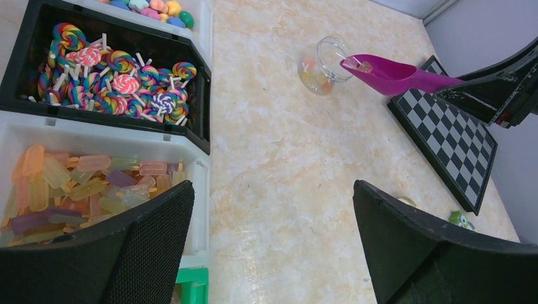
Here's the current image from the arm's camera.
Considering the white plastic bin at (81,139) and the magenta scoop, the one nearest the gripper tips turns out to be the white plastic bin.
The forward offset of the black bin at (163,47) from the gripper's fingertips along the gripper's axis is 20 centimetres.
Lining my fingers up with the black bin at (163,47) takes a sideways move of 12 centimetres left.
